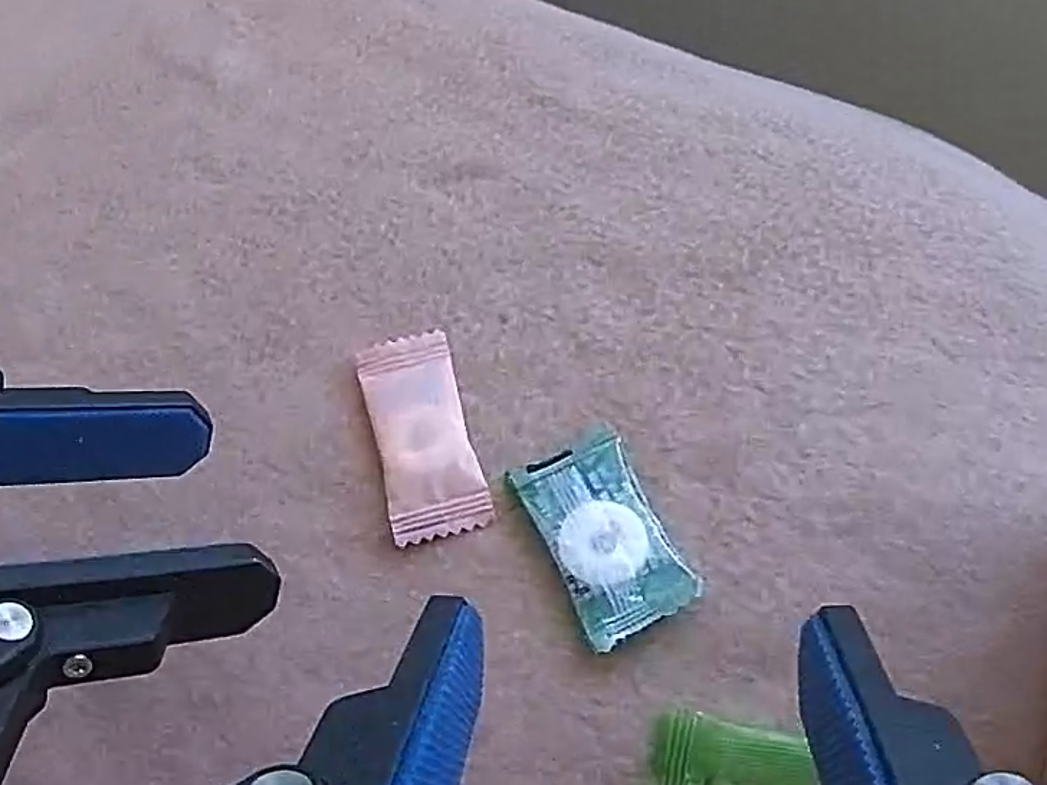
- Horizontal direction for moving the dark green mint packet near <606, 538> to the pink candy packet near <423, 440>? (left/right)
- left
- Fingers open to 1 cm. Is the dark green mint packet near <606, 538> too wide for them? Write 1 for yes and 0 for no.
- 1
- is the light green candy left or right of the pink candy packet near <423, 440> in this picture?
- right
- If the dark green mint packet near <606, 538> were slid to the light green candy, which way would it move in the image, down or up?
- down
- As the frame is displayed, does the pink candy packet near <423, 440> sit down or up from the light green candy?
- up
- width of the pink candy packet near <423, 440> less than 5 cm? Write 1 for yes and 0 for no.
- 1
